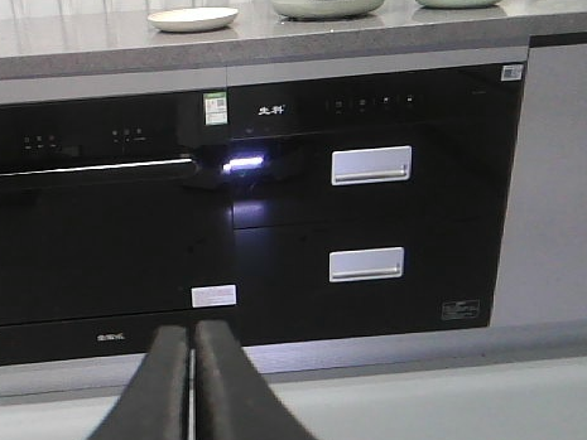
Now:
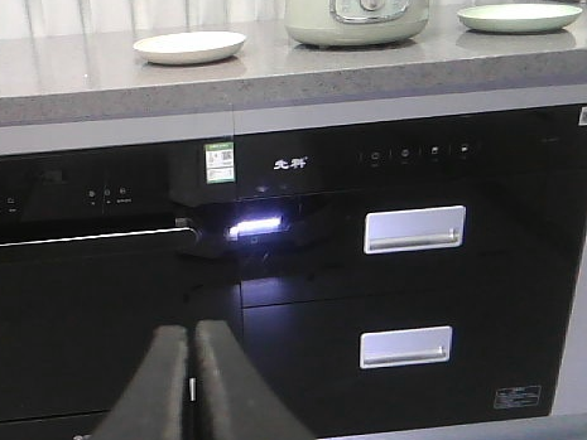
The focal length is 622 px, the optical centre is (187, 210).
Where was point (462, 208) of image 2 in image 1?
[409, 148]
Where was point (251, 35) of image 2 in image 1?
[244, 11]
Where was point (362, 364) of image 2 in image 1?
[331, 279]
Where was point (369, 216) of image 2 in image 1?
[334, 154]
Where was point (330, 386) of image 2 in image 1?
[305, 298]
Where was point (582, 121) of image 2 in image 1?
[504, 77]
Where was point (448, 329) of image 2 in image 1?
[401, 250]
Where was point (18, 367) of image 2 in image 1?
[54, 275]
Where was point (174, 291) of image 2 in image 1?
[179, 215]
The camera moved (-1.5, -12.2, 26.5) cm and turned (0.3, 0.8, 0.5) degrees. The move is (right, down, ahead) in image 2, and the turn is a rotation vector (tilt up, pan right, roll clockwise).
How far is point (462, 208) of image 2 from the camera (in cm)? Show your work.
Same point in image 1: (409, 148)
Lens distortion: small
Corrected for the turn = (409, 148) rotated by (-0.3, -0.8, -0.5) degrees = (399, 150)
Shift in x = 399 - 462 = -63 px
Pixels from centre = 399 - 187 = 212 px
Depth = (focal length · move right - pixels from centre · move ahead) / shift = (622 · (-1.5) - 212 · 26.5) / (-63) = (-933 - 5618) / (-63) = -6551 / (-63) = 104.0 cm
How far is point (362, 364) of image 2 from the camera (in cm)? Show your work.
Same point in image 1: (331, 279)
Lens distortion: small
Corrected for the turn = (331, 279) rotated by (-0.3, -0.8, -0.5) degrees = (323, 281)
Shift in y = 281 - 364 = -83 px
Pixels from centre = 281 - 210 = 71 px
Depth = (focal length · move down - pixels from centre · move ahead) / shift = (622 · (-12.2) - 71 · 26.5) / (-83) = (-7588.4 - 1881.5) / (-83) = -9469.9 / (-83) = 114.1 cm
